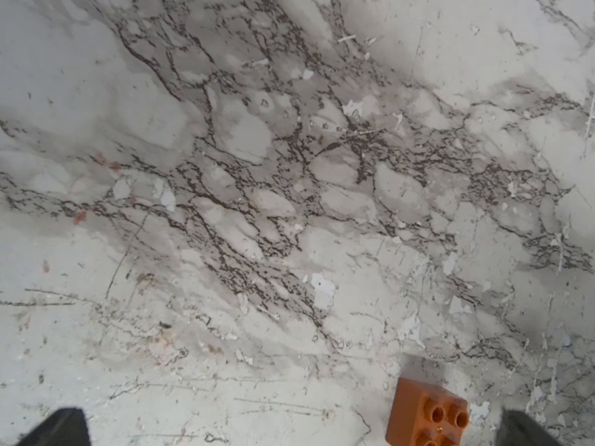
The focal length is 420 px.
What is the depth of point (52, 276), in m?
0.167
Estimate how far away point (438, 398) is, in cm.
21.1
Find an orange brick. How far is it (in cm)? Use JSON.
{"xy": [427, 422], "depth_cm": 20.7}
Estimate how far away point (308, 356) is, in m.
0.207
